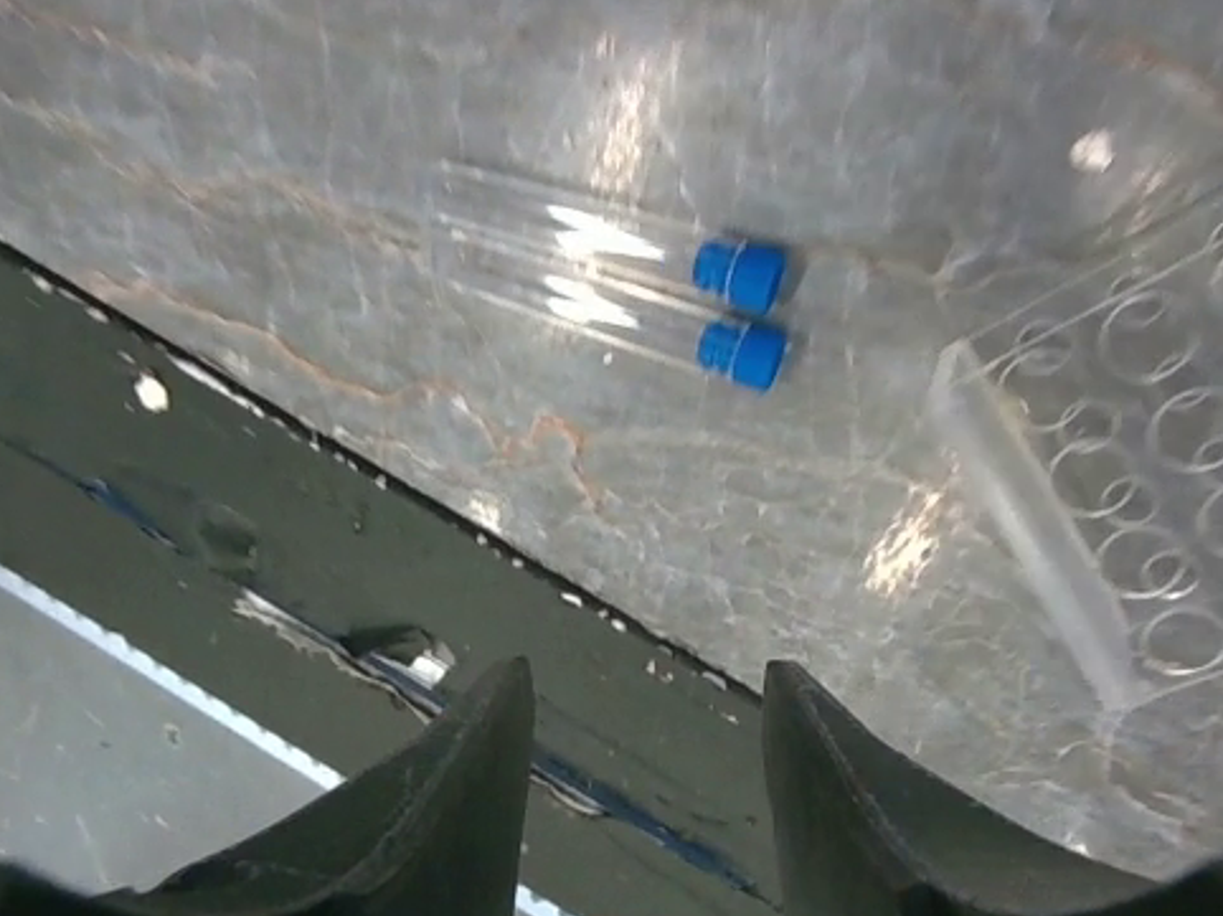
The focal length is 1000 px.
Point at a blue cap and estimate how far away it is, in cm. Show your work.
Pixel: (742, 348)
Edges: (701, 336), (780, 363)
Span in pixels = √((780 - 701)² + (363 - 336)²) = 83 px
Real span ≈ 1.8 cm
Distance = focal length · real span / span in pixels = 1000 · 1.8 / 83 = 21.7 cm
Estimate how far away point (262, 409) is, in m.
0.28
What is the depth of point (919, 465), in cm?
22.1
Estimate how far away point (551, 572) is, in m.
0.27
